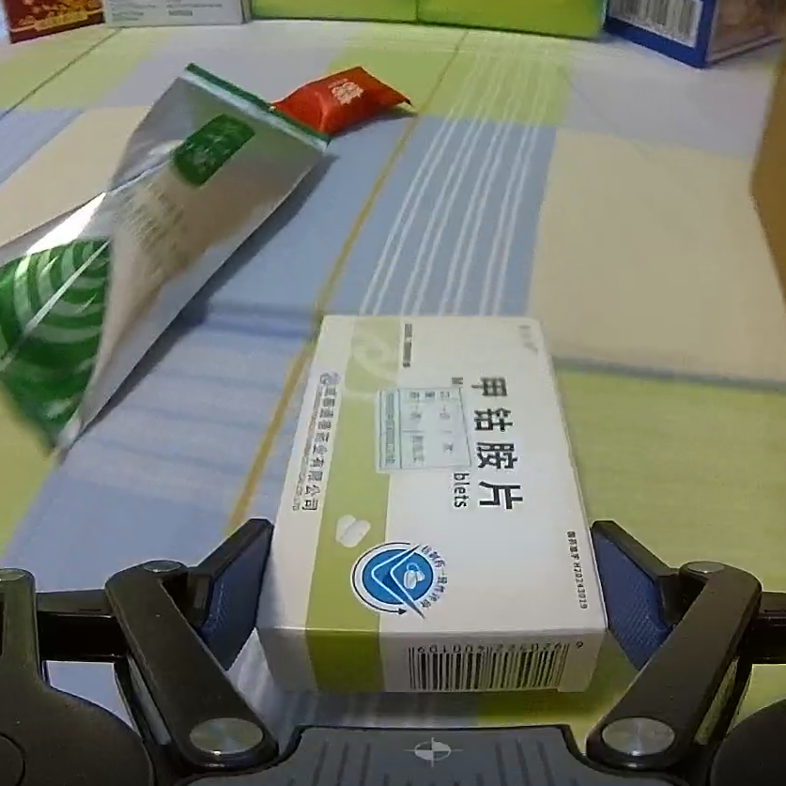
A gripper closing on the white carton located at <430, 547> needs an opening of about 5.9 cm.
The segment joining the white carton located at <430, 547> and the small red packet located at <331, 103> has a length of 28.3 cm.
